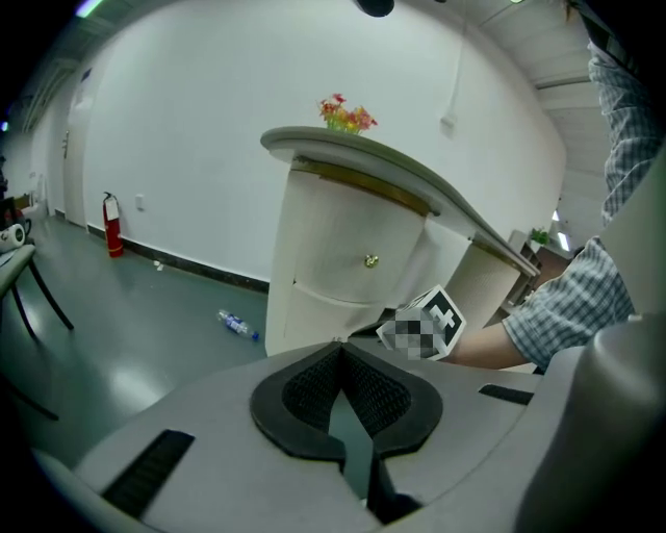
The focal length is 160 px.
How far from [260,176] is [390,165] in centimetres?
71.3

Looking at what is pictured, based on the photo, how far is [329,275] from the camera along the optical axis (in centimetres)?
30.7

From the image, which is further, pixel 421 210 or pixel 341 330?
pixel 341 330

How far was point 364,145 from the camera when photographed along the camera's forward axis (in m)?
0.156

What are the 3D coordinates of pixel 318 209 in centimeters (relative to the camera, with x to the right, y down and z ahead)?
(-3.0, -10.0, 27.2)

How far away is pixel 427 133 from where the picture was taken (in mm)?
601

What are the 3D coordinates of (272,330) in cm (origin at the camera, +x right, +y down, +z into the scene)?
(-20.6, 21.1, 46.9)

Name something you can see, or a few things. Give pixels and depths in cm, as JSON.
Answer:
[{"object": "whole cabinet", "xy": [343, 239], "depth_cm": 27.7}]

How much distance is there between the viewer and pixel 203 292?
0.753 metres

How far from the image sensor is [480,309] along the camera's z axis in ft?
1.777

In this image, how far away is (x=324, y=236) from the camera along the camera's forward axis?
11.19 inches

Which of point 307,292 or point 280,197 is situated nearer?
point 307,292

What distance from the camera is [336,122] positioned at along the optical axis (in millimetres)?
322

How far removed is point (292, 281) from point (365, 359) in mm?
289

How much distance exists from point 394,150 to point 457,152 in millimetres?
928

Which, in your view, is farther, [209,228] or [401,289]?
[401,289]

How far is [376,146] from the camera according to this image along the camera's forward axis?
0.498 feet

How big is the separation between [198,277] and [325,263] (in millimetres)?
1019
